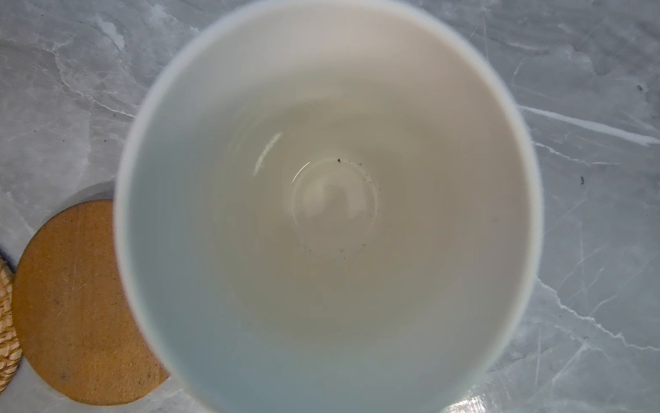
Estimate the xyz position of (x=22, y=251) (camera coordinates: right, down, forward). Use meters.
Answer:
(-0.191, 0.026, 0.189)

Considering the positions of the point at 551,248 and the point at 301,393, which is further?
the point at 551,248

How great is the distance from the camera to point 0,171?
189mm

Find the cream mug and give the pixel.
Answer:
[331,215]

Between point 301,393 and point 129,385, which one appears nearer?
point 301,393

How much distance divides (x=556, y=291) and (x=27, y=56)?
13.92 inches

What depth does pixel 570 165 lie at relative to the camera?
166 millimetres

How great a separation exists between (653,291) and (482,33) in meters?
0.176

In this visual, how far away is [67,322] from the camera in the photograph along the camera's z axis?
17.5 cm

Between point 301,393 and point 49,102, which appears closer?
point 301,393

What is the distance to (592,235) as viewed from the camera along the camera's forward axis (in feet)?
0.543

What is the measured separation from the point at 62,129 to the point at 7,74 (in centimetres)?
4.8

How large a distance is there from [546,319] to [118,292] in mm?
253

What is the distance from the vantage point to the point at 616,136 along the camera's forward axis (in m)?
0.164

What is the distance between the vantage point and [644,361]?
0.540ft

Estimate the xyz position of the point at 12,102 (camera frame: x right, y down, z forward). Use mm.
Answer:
(-199, -61, 188)

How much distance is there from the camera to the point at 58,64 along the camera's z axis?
0.610 feet

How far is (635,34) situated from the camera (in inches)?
6.40
